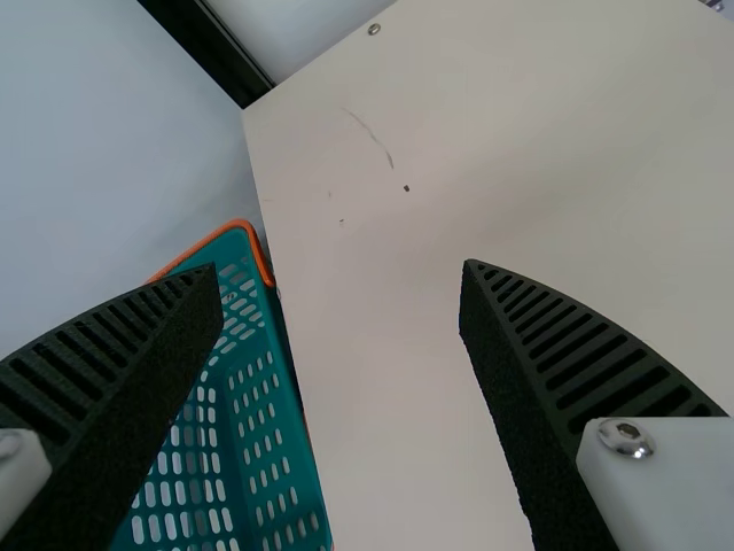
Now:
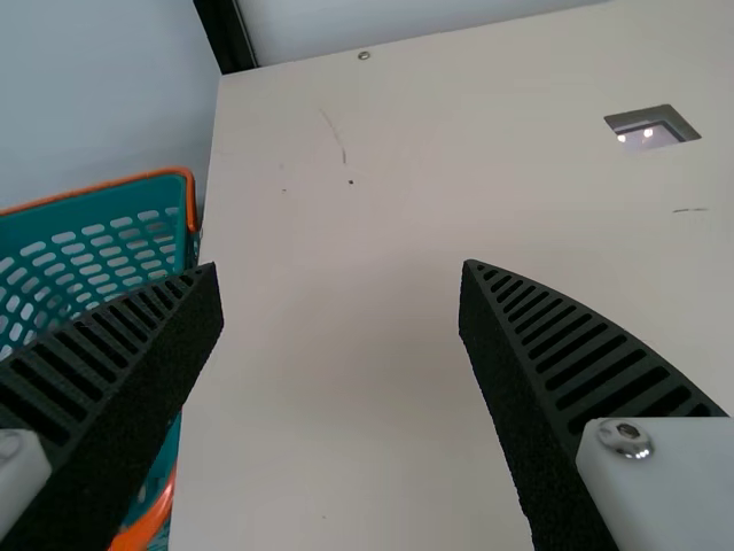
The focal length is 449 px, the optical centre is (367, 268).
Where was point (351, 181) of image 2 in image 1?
[406, 187]
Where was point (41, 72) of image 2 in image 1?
[92, 172]
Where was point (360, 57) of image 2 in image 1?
[370, 33]
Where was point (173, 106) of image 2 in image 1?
[211, 152]
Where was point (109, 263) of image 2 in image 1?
hidden
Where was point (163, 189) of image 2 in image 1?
[231, 244]
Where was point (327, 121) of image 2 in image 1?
[359, 123]
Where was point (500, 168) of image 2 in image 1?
[571, 111]
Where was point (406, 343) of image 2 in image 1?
hidden
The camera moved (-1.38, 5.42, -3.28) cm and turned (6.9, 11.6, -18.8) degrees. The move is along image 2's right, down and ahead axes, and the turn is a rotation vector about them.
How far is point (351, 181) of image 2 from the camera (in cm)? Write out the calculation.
Same point in image 1: (406, 187)
Lens distortion: small
With the camera's turn undone = (406, 187) rotated by (-6.9, -11.6, 18.8) degrees = (331, 243)
Disparity in y = 243 - 181 = 62 px
Pixels from centre = 243 - 268 = -25 px
Depth = (focal length * move down - pixels from centre * move ahead) / disparity = (449 * 5.42 - (-25) * (-3.28)) / 62 = (2433.58 - 82) / 62 = 2351.58 / 62 = 37.9 cm
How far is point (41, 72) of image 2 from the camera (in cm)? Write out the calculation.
Same point in image 1: (92, 172)
Lens distortion: small
With the camera's turn undone = (92, 172) rotated by (-6.9, -11.6, 18.8) degrees = (7, 108)
Disparity in y = 108 - 72 = 36 px
Pixels from centre = 108 - 268 = -160 px
Depth = (focal length * move down - pixels from centre * move ahead) / disparity = (449 * 5.42 - (-160) * (-3.28)) / 36 = (2433.58 - 524.8) / 36 = 1908.78 / 36 = 53.0 cm
